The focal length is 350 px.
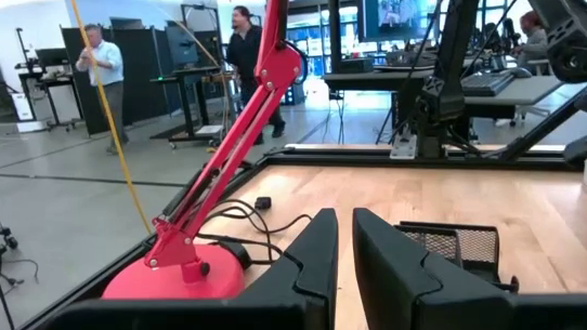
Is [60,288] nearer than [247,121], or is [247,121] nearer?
[247,121]

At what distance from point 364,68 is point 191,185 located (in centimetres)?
113.5

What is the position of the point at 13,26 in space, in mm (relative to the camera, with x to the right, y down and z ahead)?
(-4037, -2005, 5150)

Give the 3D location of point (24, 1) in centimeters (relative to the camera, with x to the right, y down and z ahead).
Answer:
(-384.7, -234.4, 509.1)

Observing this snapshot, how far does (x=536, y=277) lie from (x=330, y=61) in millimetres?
1204

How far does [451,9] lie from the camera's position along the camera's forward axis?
58.4 cm

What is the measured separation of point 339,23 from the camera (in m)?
1.381

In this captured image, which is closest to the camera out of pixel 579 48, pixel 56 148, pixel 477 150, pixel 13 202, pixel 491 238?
pixel 491 238

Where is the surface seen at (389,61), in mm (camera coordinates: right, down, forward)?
(382, -414, 1370)

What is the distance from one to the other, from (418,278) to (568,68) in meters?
0.496

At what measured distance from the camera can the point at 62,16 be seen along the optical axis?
5.239m

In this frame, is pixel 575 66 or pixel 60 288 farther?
pixel 60 288

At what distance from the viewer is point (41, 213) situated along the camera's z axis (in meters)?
2.898

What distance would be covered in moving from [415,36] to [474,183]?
113.8 centimetres

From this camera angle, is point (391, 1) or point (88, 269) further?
point (88, 269)

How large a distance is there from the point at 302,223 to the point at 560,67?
40.1 cm

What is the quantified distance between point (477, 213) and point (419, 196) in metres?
0.098

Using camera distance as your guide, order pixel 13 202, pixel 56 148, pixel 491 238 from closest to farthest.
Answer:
pixel 491 238, pixel 13 202, pixel 56 148

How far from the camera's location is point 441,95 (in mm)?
644

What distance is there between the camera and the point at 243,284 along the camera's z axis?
39.3 cm

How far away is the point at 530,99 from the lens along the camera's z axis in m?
0.948

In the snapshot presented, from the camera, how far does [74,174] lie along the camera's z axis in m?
3.784

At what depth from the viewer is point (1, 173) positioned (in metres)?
4.093
